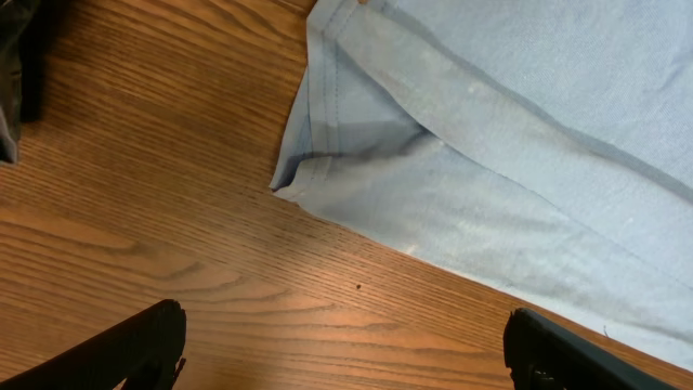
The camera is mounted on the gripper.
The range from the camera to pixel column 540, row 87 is 19.0 centimetres.
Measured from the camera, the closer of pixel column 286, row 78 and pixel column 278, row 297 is pixel column 286, row 78.
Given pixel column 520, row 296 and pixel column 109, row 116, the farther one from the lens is pixel column 520, row 296.
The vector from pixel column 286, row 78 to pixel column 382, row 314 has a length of 16.5 centimetres.
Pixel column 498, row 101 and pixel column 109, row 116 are 21.4 centimetres apart.
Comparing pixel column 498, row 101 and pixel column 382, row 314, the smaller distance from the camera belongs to pixel column 498, row 101.
